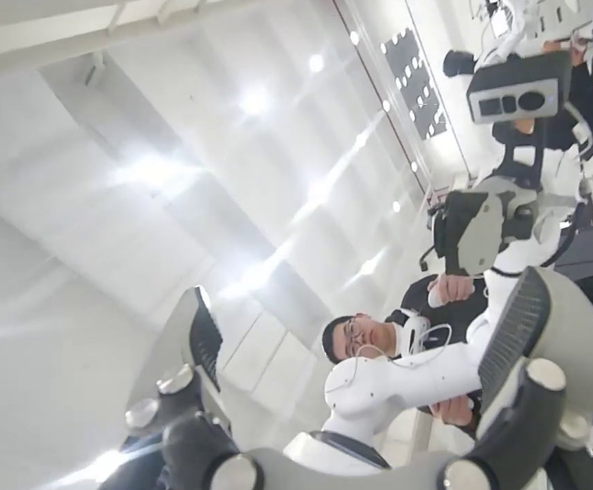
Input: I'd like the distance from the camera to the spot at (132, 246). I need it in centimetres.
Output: 455.6 centimetres.
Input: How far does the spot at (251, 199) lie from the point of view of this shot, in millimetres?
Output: 5440 millimetres.
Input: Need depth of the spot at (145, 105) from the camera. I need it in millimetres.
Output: 4791 millimetres.
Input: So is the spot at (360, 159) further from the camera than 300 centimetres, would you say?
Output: Yes.
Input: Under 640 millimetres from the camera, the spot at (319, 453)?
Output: Yes.
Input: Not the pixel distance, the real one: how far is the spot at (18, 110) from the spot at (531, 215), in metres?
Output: 5.336 metres.
